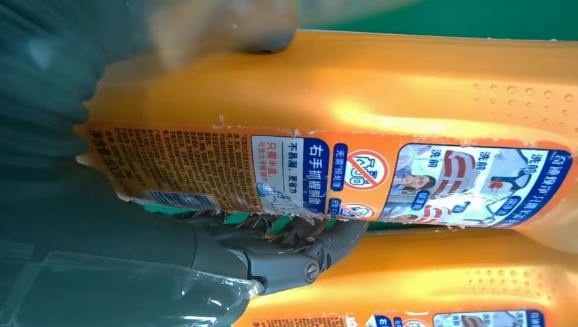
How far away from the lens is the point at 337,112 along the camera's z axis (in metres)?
0.106

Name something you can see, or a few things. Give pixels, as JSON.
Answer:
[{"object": "label", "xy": [327, 174]}]

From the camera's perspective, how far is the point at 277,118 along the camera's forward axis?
0.108 m

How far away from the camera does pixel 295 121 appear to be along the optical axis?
10.7 cm
